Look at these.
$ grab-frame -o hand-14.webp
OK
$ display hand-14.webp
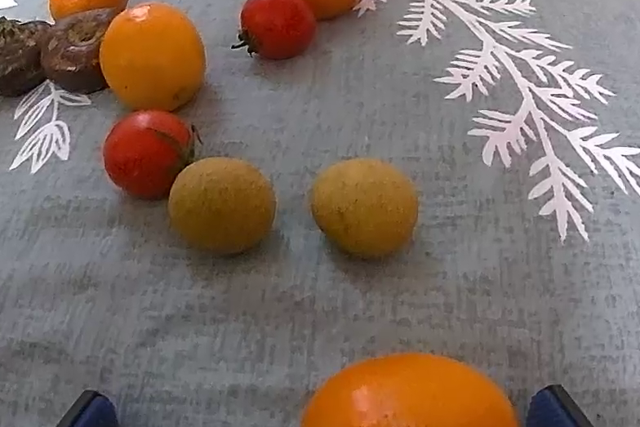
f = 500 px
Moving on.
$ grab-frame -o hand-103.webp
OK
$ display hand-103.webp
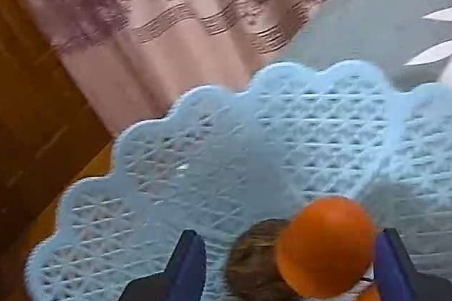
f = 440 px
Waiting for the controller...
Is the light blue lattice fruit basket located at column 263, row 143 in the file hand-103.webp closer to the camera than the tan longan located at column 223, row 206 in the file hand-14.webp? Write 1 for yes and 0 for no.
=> 0
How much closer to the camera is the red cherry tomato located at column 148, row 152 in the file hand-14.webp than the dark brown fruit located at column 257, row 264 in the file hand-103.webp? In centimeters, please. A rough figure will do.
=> 4 centimeters.
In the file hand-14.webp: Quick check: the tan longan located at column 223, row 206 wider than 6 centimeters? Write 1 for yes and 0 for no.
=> 0
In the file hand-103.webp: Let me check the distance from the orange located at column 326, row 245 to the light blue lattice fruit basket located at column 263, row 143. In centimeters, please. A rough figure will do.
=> Approximately 9 centimeters.
